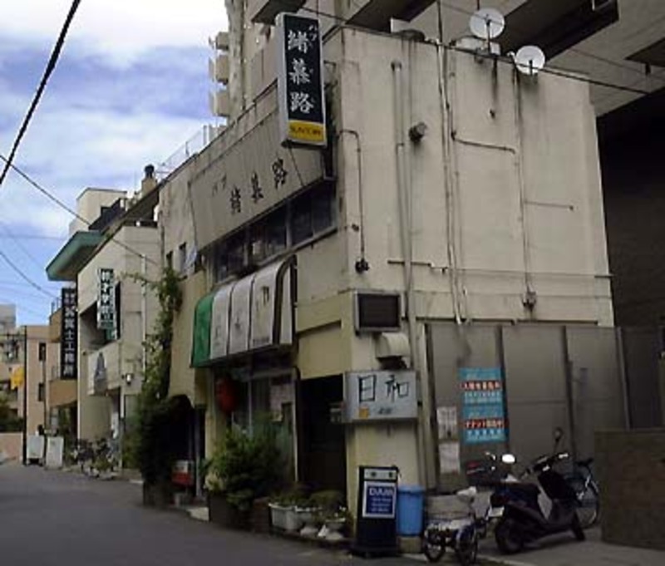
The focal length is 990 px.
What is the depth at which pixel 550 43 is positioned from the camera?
2400 cm

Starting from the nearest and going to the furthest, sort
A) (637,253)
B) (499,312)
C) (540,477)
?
(540,477) < (499,312) < (637,253)

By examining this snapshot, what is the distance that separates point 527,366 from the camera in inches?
645

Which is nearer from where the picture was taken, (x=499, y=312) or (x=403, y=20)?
(x=499, y=312)

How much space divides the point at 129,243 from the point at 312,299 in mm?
24307

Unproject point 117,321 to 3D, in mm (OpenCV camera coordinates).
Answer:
(-8594, 1529, 39781)

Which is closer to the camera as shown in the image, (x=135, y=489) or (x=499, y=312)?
(x=499, y=312)

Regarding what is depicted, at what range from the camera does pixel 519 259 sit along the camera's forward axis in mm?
16906

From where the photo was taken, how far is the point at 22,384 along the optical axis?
79.5 meters

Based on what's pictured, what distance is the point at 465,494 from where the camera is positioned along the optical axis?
1333 centimetres

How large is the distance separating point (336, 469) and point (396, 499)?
2619 millimetres

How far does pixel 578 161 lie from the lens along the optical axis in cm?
1797

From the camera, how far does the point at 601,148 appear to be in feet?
80.0

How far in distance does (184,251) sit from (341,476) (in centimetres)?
931

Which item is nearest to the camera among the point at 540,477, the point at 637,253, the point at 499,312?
the point at 540,477

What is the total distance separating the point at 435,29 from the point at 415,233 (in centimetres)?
1169

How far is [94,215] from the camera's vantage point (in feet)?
237

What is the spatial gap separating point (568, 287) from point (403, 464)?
4666 mm

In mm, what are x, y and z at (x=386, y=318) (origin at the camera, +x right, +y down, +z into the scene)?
(831, 545, 15172)

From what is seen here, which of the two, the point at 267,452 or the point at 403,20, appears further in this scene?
the point at 403,20

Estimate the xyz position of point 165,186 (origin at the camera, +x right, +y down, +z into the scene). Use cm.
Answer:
(-432, -249, 2567)

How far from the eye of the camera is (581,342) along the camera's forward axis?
17.1m

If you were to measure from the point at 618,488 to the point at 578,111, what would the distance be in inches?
309
